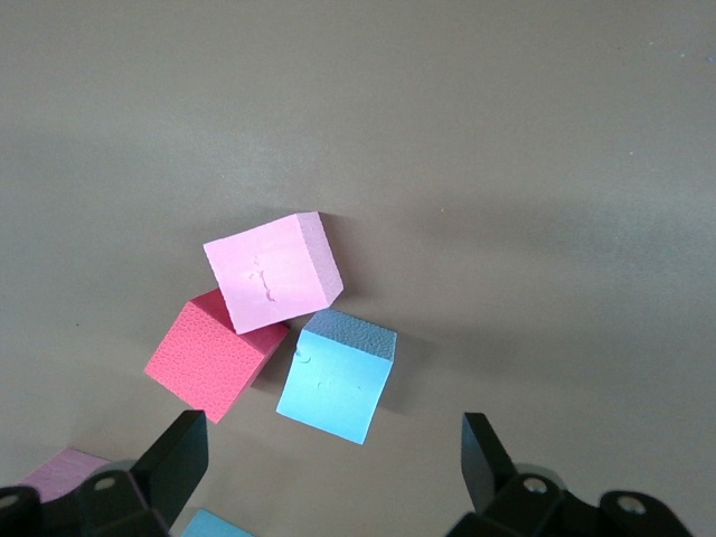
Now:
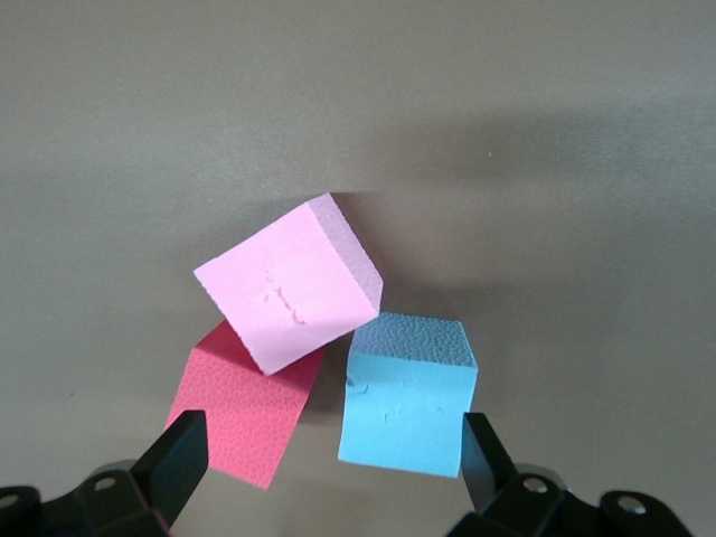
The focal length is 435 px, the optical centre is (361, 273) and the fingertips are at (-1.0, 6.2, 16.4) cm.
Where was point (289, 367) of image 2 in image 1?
[255, 331]
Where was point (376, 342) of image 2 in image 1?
[324, 328]
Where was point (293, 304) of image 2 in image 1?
[269, 285]
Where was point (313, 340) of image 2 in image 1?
[278, 315]
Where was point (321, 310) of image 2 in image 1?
[288, 294]
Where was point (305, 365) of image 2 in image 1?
[268, 335]
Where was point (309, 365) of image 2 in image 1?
[271, 336]
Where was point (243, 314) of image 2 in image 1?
[231, 285]
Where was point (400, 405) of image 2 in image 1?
[331, 378]
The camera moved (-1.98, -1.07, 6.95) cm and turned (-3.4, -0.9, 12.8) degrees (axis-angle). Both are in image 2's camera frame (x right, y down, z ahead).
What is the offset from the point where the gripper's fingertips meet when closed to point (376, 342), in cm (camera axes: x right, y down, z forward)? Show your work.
Same point in image 1: (324, 328)
Lens distortion: small
Without the rotation = (324, 328) rotated by (3.4, 0.9, -12.8) degrees = (341, 308)
Parallax in x = 341 - 376 = -35 px
Pixels from centre = 341 - 361 = -20 px
Depth = (focal length × move right - pixels from centre × move ahead) / parallax = (435 × (-1.98) - (-20) × 6.95) / (-35) = (-861.3 - (-139)) / (-35) = -722.3 / (-35) = 20.6 cm
Right of the camera = (x - centre x) × depth / focal length = (376 - 361) × 20.6 / 435 = 0.7 cm
Down from the camera = (y - centre y) × depth / focal length = (342 - 273) × 20.6 / 435 = 3.3 cm
From the fingertips = (right, down, depth) - fingertips = (0.7, 3.3, 20.6) - (-1.0, 6.2, 16.4) = (1.7, -2.9, 4.2) cm
Would closing now pinch that exact spot? no
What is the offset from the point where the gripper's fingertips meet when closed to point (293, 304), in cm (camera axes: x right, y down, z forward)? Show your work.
Same point in image 1: (269, 285)
Lens distortion: small
Without the rotation = (269, 285) rotated by (3.4, 0.9, -12.8) degrees = (278, 279)
Parallax in y = 279 - 304 = -25 px
Pixels from centre = 279 - 273 = 6 px
Depth = (focal length × move down - pixels from centre × move ahead) / parallax = (435 × (-1.07) - 6 × 6.95) / (-25) = (-465.45 - 41.7) / (-25) = -507.15 / (-25) = 20.3 cm
Right of the camera = (x - centre x) × depth / focal length = (293 - 361) × 20.3 / 435 = -3.2 cm
Down from the camera = (y - centre y) × depth / focal length = (304 - 273) × 20.3 / 435 = 1.4 cm
From the fingertips = (right, down, depth) - fingertips = (-3.2, 1.4, 20.3) - (-1.0, 6.2, 16.4) = (-2.2, -4.8, 3.9) cm
Would closing now pinch that exact spot? no
